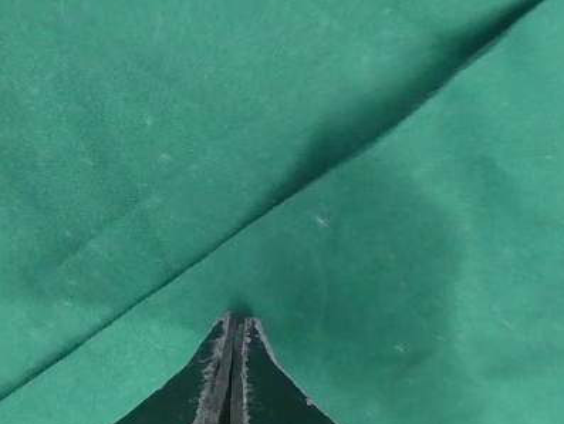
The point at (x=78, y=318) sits 15.6 cm from the camera.
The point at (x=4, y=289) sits 15.0 cm from the camera.
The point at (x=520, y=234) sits 14.7 cm from the camera.
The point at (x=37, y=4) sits 11.9 cm from the camera.
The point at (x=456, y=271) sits 15.2 cm from the camera.
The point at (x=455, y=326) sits 16.6 cm from the camera.
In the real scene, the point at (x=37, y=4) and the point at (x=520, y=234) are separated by 12.9 cm, point to point.
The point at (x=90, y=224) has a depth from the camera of 14.2 cm.
